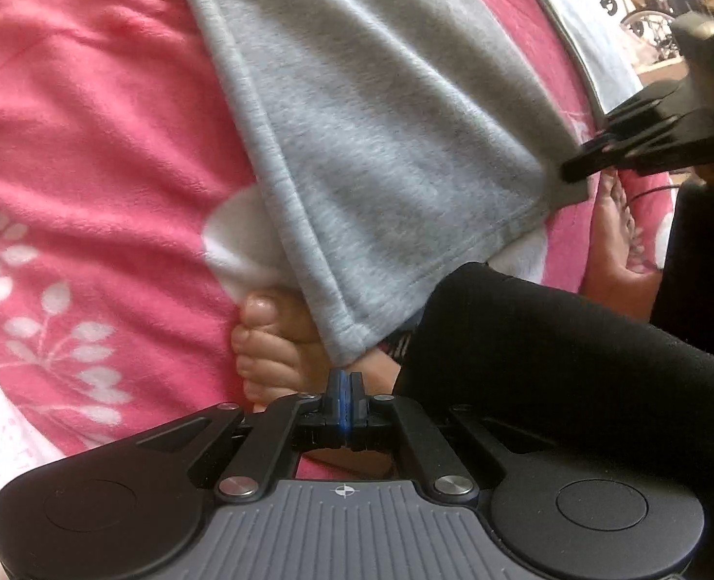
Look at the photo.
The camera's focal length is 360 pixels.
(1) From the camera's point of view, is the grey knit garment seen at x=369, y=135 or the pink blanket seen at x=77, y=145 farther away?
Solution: the grey knit garment
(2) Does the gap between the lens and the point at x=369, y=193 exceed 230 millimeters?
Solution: no
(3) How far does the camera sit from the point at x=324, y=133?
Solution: 16.7 centimeters
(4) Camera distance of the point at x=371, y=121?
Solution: 18.1 centimeters
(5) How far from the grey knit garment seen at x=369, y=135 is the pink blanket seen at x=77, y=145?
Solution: 14.9 centimeters
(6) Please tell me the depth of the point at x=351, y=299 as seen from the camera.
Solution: 18.3 centimeters
